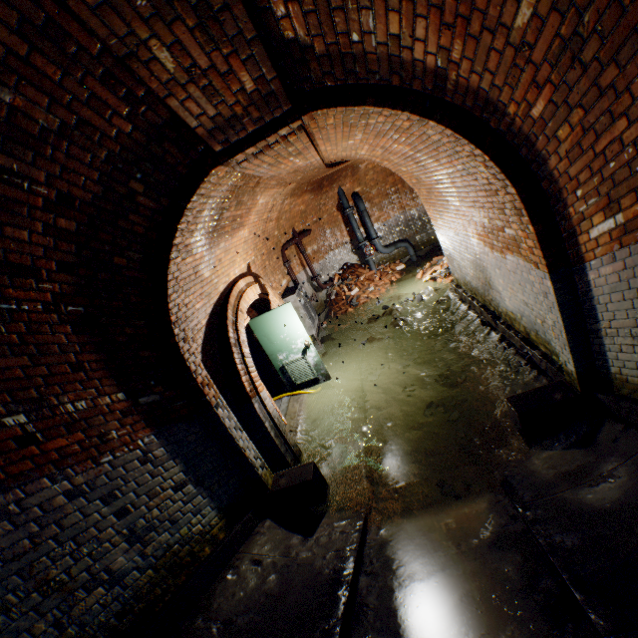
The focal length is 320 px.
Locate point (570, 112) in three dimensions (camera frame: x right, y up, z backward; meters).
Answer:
(1.73, 1.42, -2.19)

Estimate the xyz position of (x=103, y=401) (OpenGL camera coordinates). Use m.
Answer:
(-2.00, -0.76, -2.96)

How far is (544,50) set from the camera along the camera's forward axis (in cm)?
198

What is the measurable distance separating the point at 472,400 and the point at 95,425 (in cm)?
525

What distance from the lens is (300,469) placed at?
4.68 meters

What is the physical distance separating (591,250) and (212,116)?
3431mm

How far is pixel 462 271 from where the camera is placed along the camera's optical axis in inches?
290

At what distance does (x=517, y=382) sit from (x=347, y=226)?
888 centimetres

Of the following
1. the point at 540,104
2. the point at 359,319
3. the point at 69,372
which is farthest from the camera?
the point at 359,319

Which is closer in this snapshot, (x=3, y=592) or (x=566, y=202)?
(x=3, y=592)

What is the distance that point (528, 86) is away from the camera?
7.39ft

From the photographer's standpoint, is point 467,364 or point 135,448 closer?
point 135,448

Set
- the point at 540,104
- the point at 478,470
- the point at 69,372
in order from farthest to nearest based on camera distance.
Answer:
the point at 478,470 > the point at 69,372 > the point at 540,104

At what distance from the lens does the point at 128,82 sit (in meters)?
2.19

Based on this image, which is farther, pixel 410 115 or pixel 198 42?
pixel 410 115

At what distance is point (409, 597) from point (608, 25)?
13.3 ft

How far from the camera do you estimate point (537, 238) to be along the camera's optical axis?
123 inches

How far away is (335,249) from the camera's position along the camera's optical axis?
1243 cm

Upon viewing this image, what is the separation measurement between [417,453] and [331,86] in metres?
5.01

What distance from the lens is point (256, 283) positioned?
7.14 meters

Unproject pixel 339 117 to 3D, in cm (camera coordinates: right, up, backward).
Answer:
(22, 213, -337)

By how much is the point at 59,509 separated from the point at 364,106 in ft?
13.3

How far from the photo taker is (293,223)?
10.6m
